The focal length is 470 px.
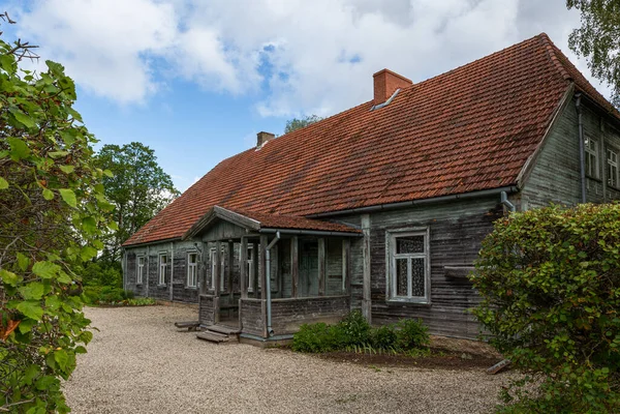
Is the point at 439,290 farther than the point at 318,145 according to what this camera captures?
No

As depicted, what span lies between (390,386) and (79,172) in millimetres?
5614

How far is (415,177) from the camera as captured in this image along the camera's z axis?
1091 cm

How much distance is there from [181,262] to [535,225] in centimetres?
1699

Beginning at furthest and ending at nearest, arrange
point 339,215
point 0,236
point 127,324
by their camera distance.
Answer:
1. point 127,324
2. point 339,215
3. point 0,236

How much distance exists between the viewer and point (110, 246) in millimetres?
36969

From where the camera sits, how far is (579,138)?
1130 centimetres

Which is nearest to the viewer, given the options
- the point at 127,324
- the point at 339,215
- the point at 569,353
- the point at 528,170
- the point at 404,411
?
the point at 569,353

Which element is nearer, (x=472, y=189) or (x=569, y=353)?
(x=569, y=353)

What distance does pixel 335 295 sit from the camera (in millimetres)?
11734

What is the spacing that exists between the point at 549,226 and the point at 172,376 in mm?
6100

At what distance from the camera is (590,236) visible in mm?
4148

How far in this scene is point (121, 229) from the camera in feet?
117

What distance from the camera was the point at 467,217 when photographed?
9.60m

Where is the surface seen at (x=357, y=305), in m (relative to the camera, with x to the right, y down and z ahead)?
(1.16, 2.43, 11.56)

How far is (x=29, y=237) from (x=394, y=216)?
902cm

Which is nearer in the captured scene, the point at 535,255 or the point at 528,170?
the point at 535,255

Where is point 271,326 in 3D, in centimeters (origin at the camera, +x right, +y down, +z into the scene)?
(-85, 262, 1029)

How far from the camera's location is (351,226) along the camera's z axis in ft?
38.7

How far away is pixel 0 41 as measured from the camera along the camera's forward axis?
2273 mm

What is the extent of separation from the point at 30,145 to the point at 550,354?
178 inches

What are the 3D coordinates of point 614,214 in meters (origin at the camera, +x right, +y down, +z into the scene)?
(2.70, 0.07, 4.16)

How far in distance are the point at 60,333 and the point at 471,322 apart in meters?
8.34
